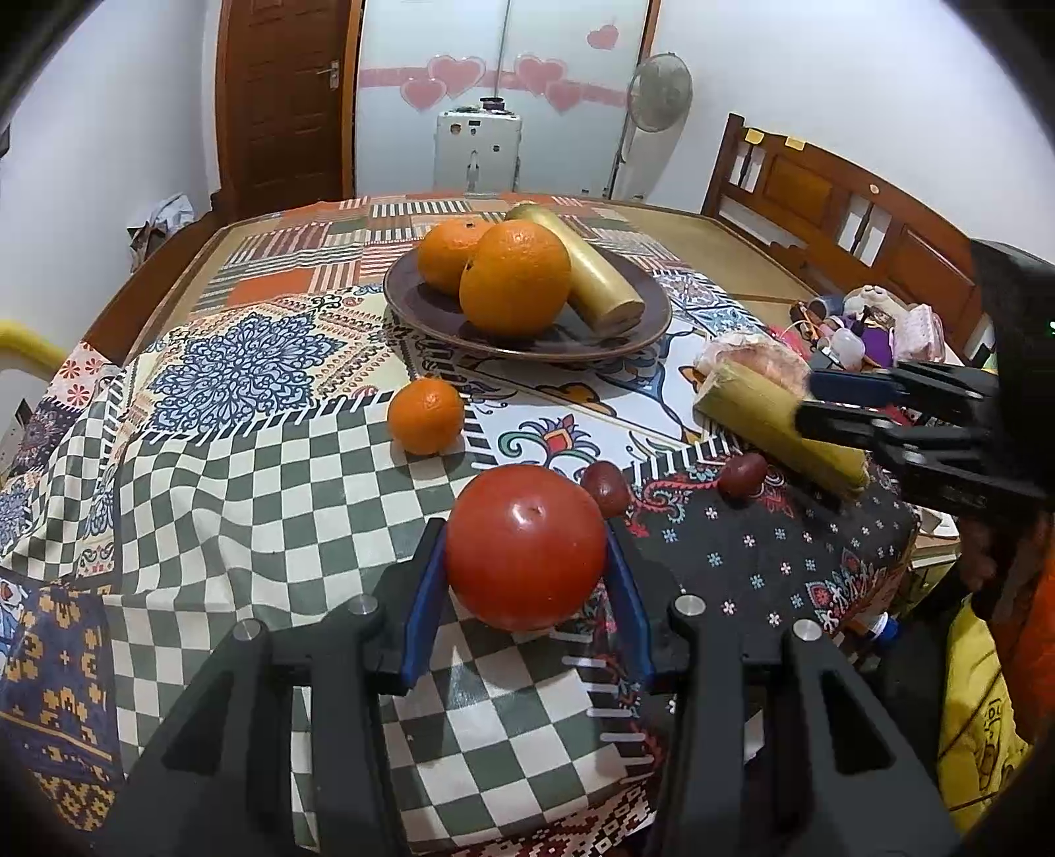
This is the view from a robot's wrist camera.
width (the small tangerine) ... 33 mm
the red tomato located at (525, 546) / the patchwork tablecloth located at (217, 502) distance ... 143 mm
the small tangerine distance from viewpoint ... 161 mm
